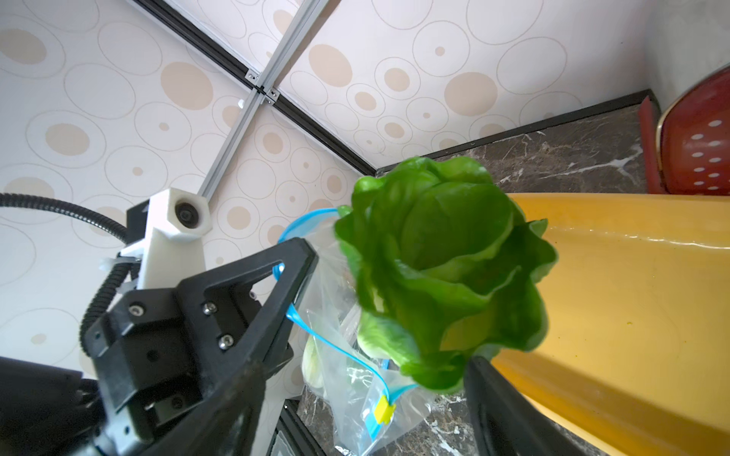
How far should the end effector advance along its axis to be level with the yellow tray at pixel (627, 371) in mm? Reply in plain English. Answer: Approx. 130 millimeters.
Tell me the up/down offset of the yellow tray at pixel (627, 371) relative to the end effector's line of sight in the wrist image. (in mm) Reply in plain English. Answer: Should be 179 millimeters down.
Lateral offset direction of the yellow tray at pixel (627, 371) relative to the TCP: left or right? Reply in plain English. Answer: Right for the yellow tray at pixel (627, 371).
